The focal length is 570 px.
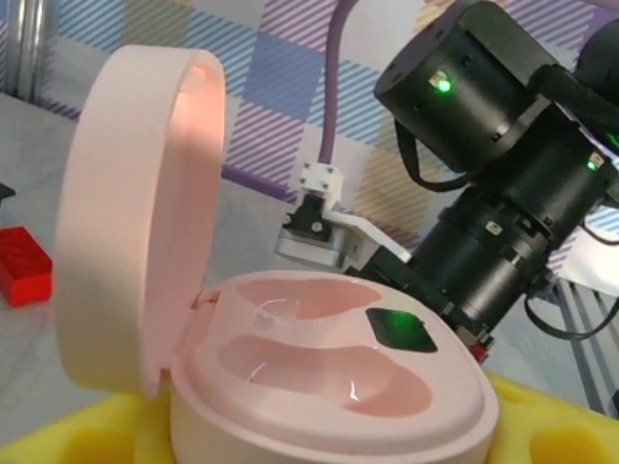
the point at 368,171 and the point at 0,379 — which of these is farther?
the point at 368,171

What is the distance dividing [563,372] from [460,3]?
0.36 metres

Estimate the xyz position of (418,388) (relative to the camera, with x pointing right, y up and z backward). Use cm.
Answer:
(1.3, -1.8, -6.6)

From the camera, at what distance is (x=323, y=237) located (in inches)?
12.03

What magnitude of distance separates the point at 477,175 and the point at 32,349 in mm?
280

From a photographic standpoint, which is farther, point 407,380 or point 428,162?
point 428,162

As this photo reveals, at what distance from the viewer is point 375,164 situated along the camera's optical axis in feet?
2.27

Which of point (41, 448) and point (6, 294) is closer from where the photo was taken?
point (41, 448)

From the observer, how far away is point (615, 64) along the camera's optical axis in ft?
0.85

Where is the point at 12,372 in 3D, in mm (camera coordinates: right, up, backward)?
(-169, -80, -332)

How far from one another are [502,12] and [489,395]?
0.23 m

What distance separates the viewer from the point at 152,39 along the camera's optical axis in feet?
2.32

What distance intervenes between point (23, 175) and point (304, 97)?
322mm

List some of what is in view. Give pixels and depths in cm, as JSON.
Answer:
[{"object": "pink charging case", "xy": [334, 424], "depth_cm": 5.6}]

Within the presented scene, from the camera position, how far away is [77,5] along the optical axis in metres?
0.71

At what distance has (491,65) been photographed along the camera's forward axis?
255mm

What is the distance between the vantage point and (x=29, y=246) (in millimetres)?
401

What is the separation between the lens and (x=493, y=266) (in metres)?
0.27
